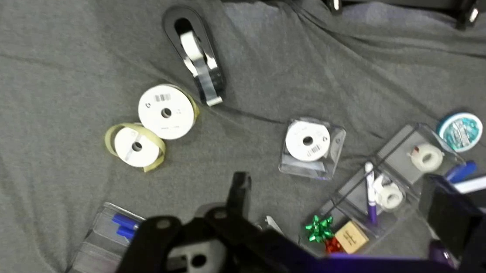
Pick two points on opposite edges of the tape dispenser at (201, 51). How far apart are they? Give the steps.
True span ≈ 5.6 cm
Edge pixels: (183, 62), (212, 46)
Span in pixels = √((212 - 183)² + (62 - 46)²) = 33 px
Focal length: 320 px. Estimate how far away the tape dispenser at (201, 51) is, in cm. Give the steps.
Distance from the camera = focal length · true span / span in pixels = 320 · 5.6 / 33 = 54.3 cm
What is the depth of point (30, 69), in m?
0.579
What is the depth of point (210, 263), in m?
0.115
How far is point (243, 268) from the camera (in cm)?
9.5
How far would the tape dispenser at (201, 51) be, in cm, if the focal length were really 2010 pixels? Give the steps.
Distance from the camera = focal length · true span / span in pixels = 2010 · 5.6 / 33 = 341.1 cm
